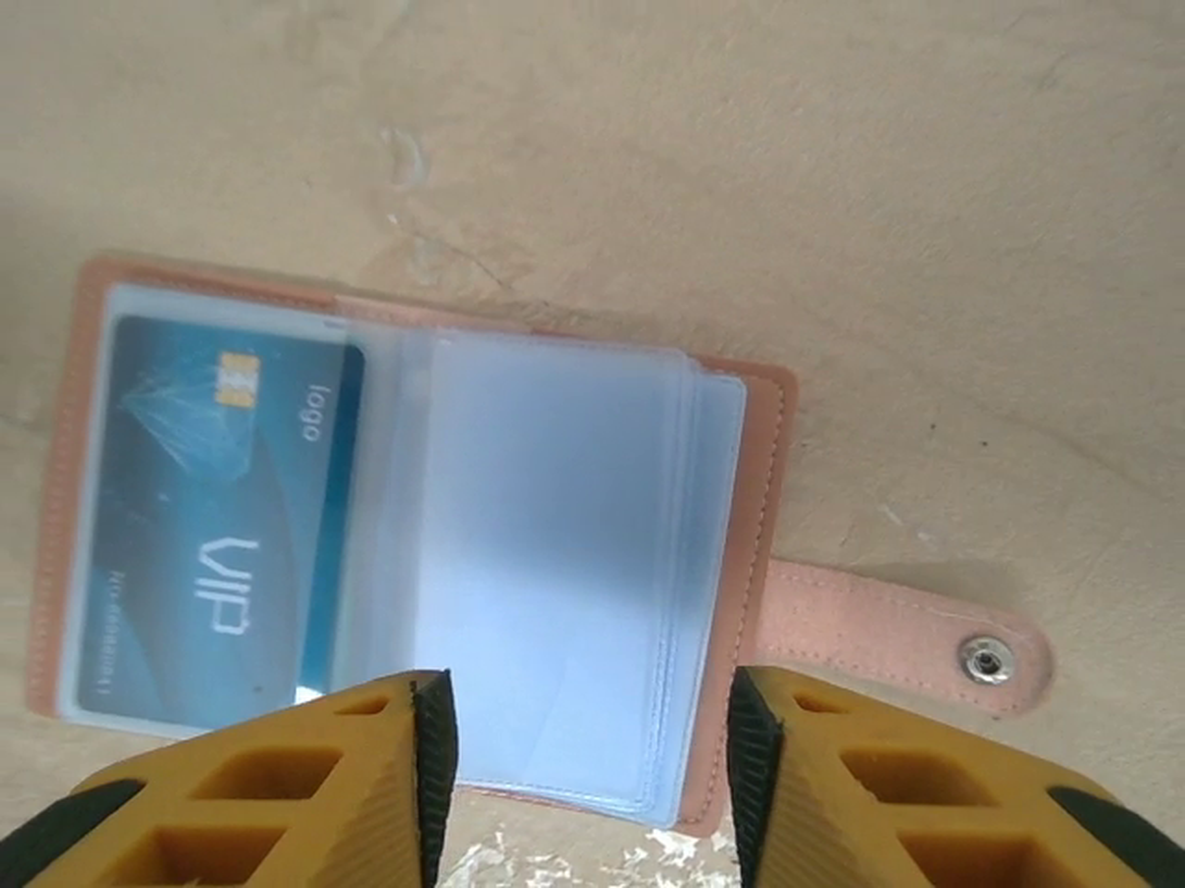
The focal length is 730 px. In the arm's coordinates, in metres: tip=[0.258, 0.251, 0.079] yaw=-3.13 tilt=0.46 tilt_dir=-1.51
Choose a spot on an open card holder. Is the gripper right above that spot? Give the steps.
Open card holder: pixel (558, 557)
Going straight down, the gripper lands at: (603, 597)
Offset right in the image ≈ -0.010 m
Offset up in the image ≈ 0.008 m
Image right, in the arm's axes = (cos(yaw), sin(yaw)) = (cos(-3.13), sin(-3.13)) = (-1.000, -0.012)
Image up, in the arm's axes = (-sin(yaw), cos(yaw)) = (0.012, -1.000)
Move = offset right * image right + offset up * image up = -0.010 * (-1.000, -0.012) + 0.008 * (0.012, -1.000) = (0.010, -0.008) m
Goal = tip + move = (0.258, 0.251) + (0.010, -0.008) = (0.268, 0.243) m
Distance to move = sqrt(0.010^2 + (-0.008)^2) = 0.013 m
Lined up (within 0.02 m)? 0.013 < 0.02, so yes
